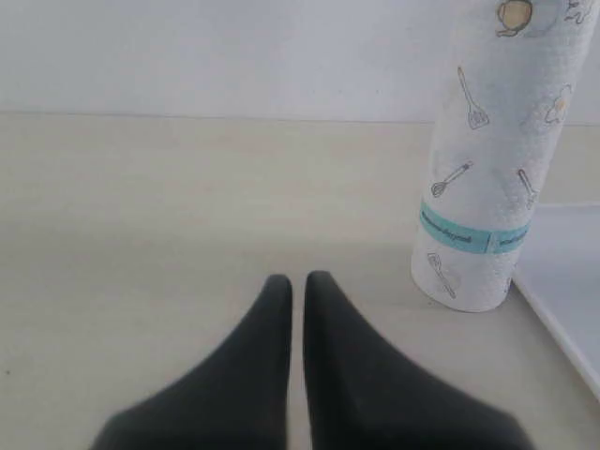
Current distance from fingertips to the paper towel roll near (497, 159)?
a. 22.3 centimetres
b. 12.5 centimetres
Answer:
a. 22.3 centimetres
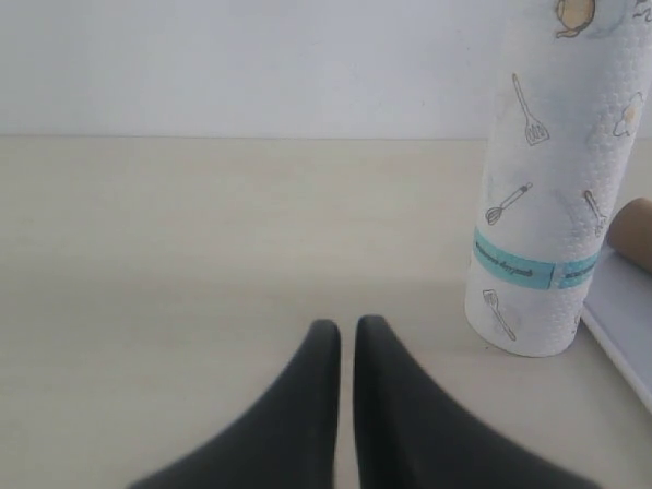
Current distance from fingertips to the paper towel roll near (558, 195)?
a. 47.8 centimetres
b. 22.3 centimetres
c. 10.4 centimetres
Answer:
b. 22.3 centimetres
